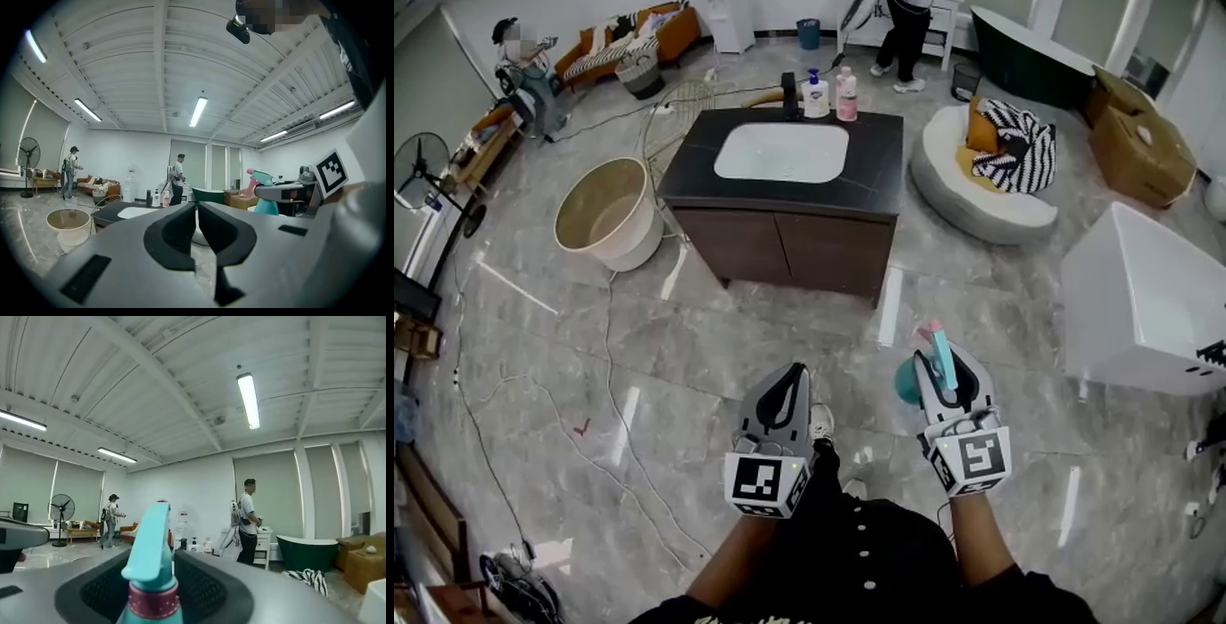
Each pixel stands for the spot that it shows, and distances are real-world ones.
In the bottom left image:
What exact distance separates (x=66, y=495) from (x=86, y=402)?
2560mm

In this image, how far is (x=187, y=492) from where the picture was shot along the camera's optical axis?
387.7cm

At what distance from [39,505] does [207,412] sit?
16.323ft

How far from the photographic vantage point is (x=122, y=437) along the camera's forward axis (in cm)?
294.4

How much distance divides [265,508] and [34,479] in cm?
621.6

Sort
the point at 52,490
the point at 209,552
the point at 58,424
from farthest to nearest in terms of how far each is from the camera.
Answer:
1. the point at 52,490
2. the point at 58,424
3. the point at 209,552

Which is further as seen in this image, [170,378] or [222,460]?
[222,460]

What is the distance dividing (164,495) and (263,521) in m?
2.866

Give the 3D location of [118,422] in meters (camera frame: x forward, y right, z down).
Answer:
(2.414, -1.452, -1.023)

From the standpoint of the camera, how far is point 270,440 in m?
3.077

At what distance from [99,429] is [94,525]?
2921 mm

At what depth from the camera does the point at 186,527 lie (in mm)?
3273

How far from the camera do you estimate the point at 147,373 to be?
1.551 m

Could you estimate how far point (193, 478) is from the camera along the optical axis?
393.6 cm

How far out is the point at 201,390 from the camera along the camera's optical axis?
6.460ft

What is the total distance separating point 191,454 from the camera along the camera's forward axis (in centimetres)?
393.2

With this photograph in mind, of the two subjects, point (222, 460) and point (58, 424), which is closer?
point (58, 424)

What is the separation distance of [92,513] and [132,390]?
13.566 feet

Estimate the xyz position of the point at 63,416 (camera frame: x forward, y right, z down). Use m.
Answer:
(1.730, -2.330, -1.134)

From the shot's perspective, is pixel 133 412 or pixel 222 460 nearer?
pixel 133 412

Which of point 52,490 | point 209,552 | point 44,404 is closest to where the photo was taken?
point 209,552

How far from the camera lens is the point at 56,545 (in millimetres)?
1926

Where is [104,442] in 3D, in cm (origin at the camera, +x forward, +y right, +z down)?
(305.7, -232.2, -82.3)
